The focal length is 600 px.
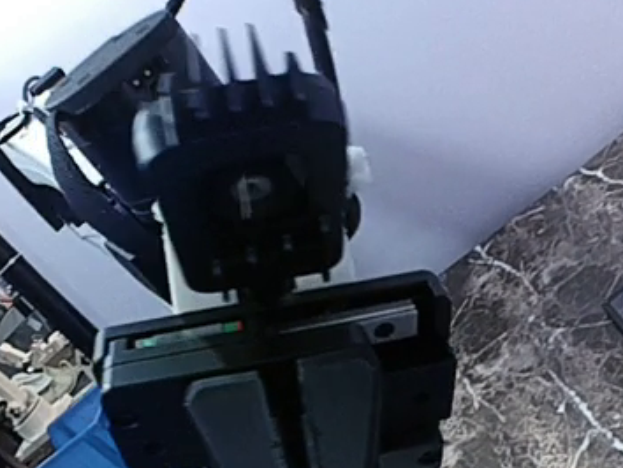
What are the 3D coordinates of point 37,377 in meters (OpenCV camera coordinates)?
(-0.616, 0.316, 1.232)

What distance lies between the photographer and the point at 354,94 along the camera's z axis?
0.682 metres

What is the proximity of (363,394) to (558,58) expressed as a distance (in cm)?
66.3

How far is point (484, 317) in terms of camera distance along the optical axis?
1.948 feet

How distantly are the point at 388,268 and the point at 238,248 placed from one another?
642 millimetres

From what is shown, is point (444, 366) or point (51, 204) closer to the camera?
point (444, 366)

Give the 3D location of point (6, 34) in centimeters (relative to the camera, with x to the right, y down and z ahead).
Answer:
(-36.6, -25.1, 64.4)

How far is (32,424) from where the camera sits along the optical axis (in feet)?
3.989

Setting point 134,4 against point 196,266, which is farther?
point 134,4

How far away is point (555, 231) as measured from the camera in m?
0.622

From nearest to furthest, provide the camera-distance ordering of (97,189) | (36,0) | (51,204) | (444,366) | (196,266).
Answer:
(196,266) < (444,366) < (97,189) < (51,204) < (36,0)

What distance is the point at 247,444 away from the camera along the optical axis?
0.131m

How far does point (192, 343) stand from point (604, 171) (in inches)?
24.25

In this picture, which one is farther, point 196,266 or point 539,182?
point 539,182

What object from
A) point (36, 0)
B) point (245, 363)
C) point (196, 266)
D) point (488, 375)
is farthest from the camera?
point (36, 0)

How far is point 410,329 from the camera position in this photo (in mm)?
170

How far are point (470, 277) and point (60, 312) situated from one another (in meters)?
0.529

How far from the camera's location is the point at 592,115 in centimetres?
69.7

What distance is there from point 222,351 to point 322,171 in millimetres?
63

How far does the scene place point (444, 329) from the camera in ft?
0.564

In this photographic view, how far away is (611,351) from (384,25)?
42.6cm

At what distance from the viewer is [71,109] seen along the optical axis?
0.613ft

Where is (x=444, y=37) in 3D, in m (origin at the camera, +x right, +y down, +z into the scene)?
(0.155, -0.228, 0.667)
